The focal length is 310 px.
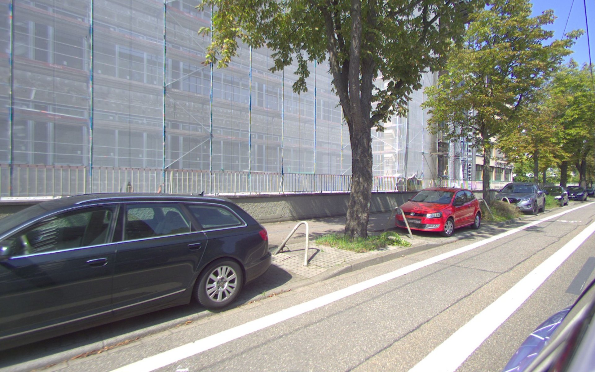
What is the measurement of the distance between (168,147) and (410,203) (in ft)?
42.9

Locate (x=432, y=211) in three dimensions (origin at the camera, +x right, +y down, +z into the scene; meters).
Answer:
(4.16, 0.83, 9.22)

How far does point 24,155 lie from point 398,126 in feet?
74.7

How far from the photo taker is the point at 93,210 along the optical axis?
3179mm

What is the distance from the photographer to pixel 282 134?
74.2 feet

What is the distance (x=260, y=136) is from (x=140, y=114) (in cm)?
684

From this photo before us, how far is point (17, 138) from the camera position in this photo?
11.9m

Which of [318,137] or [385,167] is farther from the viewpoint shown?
[385,167]

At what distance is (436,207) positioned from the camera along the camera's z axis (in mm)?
9346

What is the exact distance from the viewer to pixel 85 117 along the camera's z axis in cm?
1325

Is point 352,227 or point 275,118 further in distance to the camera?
point 275,118

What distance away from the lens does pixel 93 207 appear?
10.5ft

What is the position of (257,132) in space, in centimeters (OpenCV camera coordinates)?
(-245, -330, 2111)

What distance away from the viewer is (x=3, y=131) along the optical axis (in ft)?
38.0

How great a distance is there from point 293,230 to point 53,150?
12.0 metres

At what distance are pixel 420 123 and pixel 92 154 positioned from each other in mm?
24355

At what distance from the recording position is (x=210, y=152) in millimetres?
17112

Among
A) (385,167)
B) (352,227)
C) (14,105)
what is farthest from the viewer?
(385,167)

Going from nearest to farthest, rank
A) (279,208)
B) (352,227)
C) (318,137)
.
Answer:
(352,227)
(279,208)
(318,137)

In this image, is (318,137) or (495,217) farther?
(318,137)

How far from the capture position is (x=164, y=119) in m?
15.5

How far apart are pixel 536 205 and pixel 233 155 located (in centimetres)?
1642

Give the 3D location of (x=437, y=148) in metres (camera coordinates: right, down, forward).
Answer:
(14.95, -3.36, 32.05)
